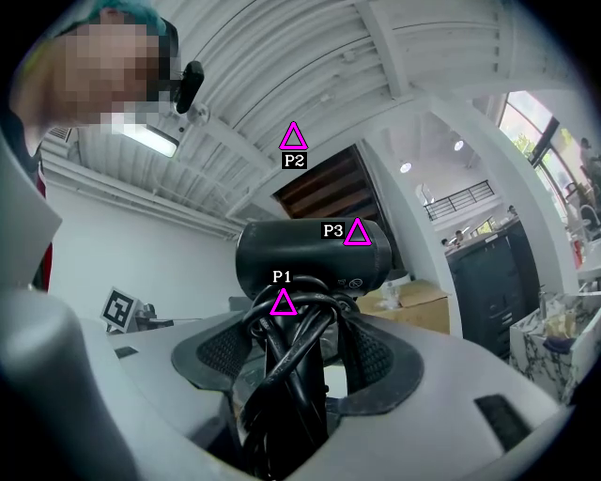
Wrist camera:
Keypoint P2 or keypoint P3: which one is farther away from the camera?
Keypoint P2
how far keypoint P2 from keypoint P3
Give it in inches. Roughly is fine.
70 inches
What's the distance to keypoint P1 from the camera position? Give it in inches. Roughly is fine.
3 inches
